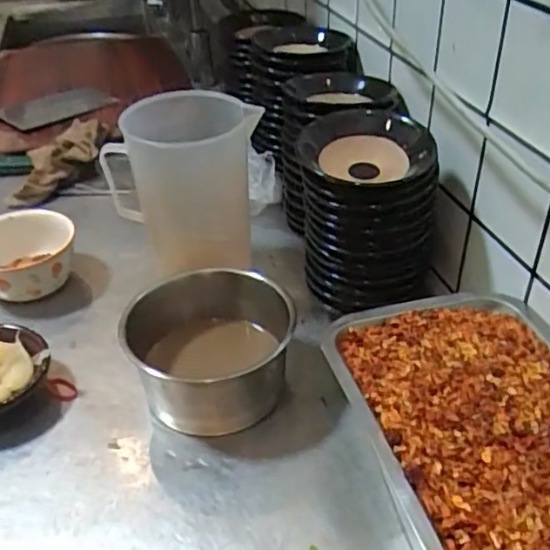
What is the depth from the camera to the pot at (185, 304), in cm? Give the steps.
Opposite edges: (117, 327), (295, 327)
True size parallel to the image plane ≈ 16.9 cm
Size in pixels = 295 - 117 = 178 px
Focal length ≈ 630 px
Distance = focal length × true size / size in pixels = 630 × 16.9 / 178 = 59.8 cm
